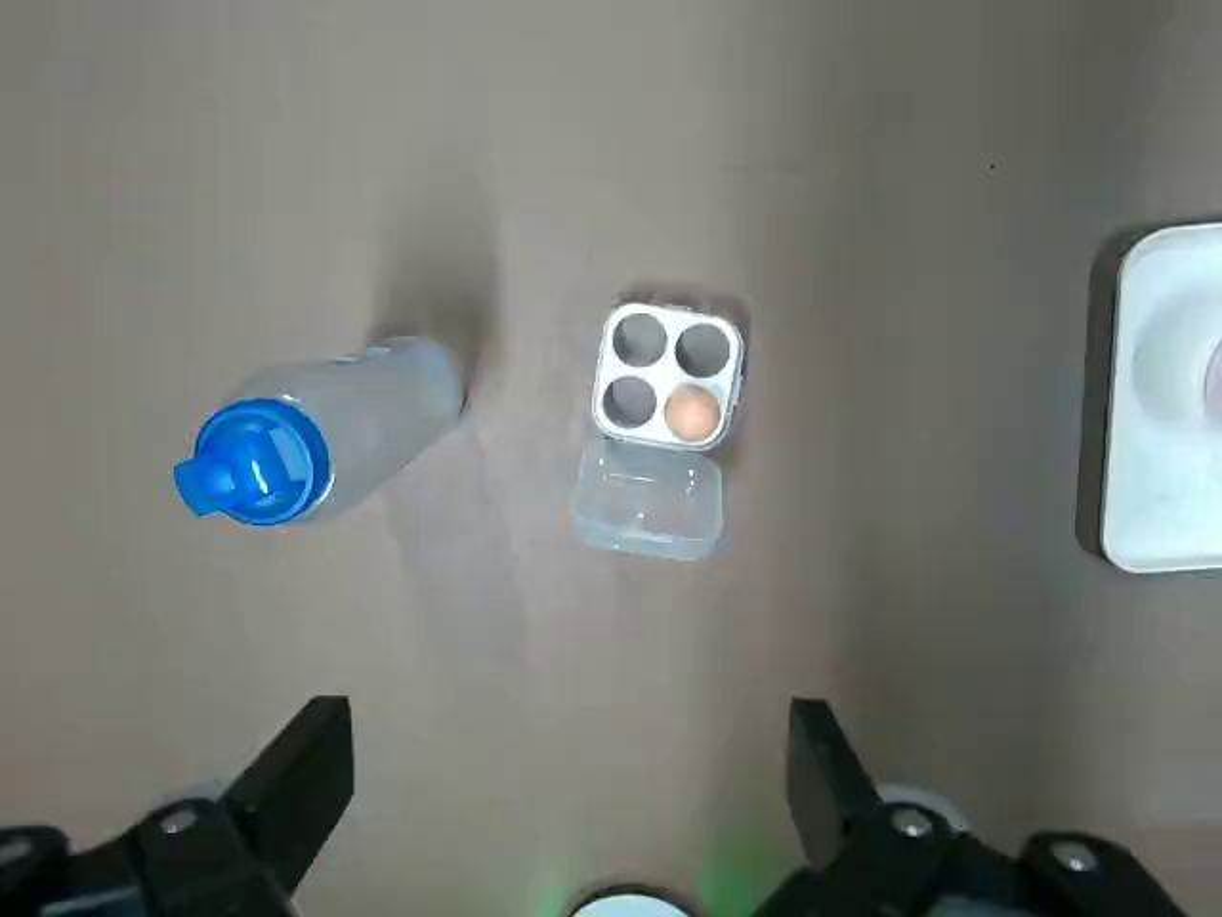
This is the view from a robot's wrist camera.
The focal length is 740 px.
**Question:** In a largest-first ranking, would it be wrong to place the brown egg at pixel (694, 411) ahead of the egg carton at pixel (659, 348)?
**Answer:** Yes.

**Question:** Should I tell a person facing the camera to turn to their left from the bottle at pixel (308, 438) to find the brown egg at pixel (694, 411)?
**Answer:** Yes.

**Question:** To start with the rightmost of the two items in the image, which should the arm pick up, the bottle at pixel (308, 438) or the brown egg at pixel (694, 411)?
**Answer:** The brown egg.

**Question:** A list sorted from nearest to farthest from the camera puts the bottle at pixel (308, 438) before the brown egg at pixel (694, 411). Is that order correct or wrong?
**Answer:** Correct.

**Question:** Would the claim that the brown egg at pixel (694, 411) is larger than the egg carton at pixel (659, 348) be incorrect for the real objects?
**Answer:** Yes.

